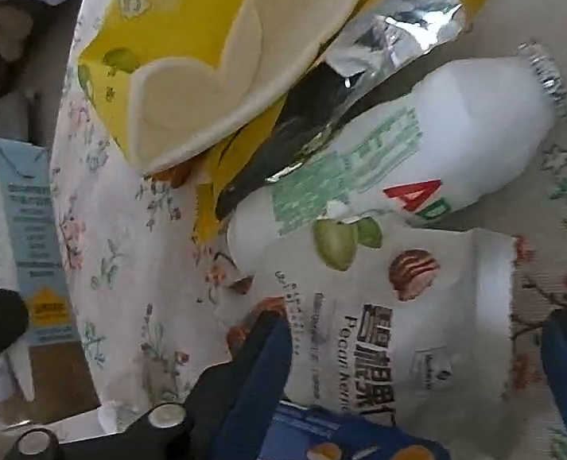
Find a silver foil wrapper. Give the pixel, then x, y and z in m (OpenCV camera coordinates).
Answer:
[392,29], at (0.028, -0.056, 0.126)

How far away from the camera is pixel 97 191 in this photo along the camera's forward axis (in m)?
0.285

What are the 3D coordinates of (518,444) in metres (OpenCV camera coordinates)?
(0.063, 0.063, 0.119)

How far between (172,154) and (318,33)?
6.6 cm

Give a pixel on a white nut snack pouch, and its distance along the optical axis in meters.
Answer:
(408, 327), 0.112 meters

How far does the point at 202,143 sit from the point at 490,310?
0.088 meters

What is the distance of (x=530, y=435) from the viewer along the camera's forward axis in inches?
4.61

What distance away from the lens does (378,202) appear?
0.431 ft

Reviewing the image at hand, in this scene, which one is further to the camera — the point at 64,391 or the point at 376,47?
the point at 64,391

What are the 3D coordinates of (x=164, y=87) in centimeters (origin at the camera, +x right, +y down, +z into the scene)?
(-3.5, -3.8, 13.0)

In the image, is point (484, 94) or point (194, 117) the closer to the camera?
point (484, 94)

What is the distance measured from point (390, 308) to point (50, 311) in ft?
0.466

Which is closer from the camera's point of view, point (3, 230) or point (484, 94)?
point (484, 94)

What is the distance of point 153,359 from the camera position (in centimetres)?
22.5

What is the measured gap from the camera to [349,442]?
114 mm

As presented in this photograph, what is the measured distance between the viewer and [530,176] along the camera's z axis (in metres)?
0.131

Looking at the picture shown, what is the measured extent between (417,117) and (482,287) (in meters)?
0.050

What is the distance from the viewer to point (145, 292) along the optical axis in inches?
9.35

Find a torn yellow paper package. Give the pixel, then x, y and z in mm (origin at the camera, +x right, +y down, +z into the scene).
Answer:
[225, 49], at (-24, -64, 170)

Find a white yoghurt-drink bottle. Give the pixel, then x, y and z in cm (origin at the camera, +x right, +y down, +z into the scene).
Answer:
(416,152), at (3.5, -2.0, 12.4)

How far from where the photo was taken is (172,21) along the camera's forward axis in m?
0.158
